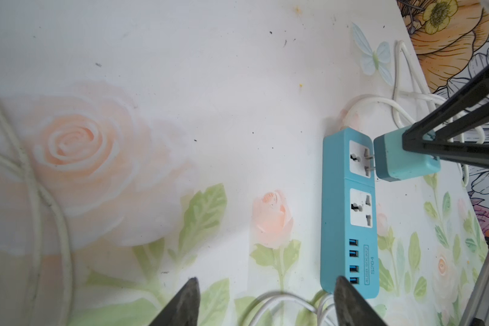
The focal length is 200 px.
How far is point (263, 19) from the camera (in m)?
0.233
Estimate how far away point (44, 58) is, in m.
0.131
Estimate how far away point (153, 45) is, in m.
0.167
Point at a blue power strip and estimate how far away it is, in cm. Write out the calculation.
Position in the image: (349, 242)
Edge pixels: (321, 213), (375, 213)
Apparent size = 375 - 321 = 54 px
Physical size ~ 5.7 cm
Depth = focal length * physical size / apparent size = 200 * 5.7 / 54 = 21.1 cm
